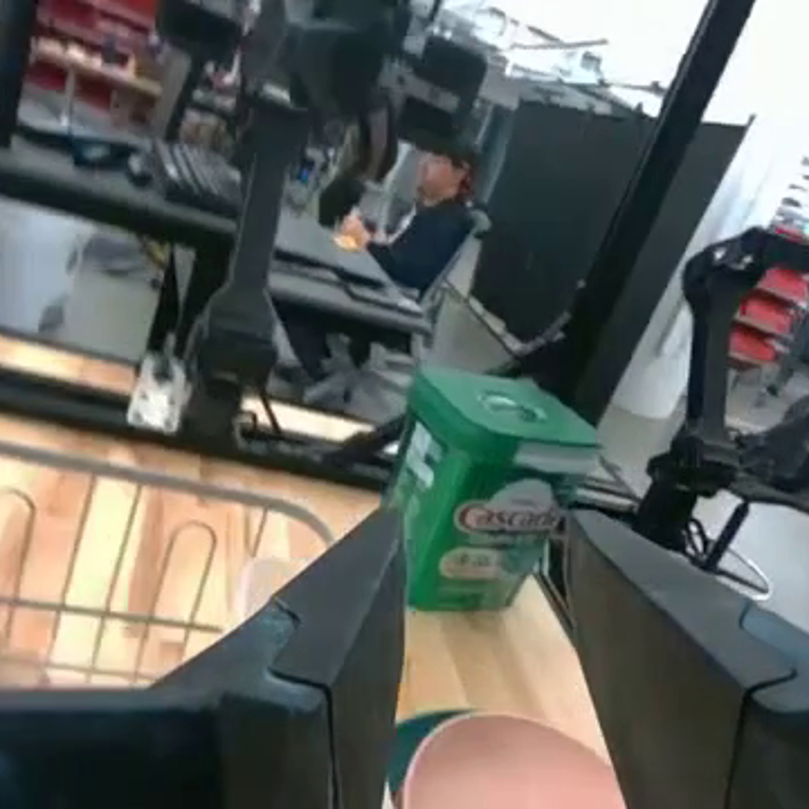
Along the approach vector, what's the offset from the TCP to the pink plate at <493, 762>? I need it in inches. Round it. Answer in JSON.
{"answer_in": 10}
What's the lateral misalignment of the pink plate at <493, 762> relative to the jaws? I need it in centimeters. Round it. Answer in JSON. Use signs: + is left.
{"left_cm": -3}
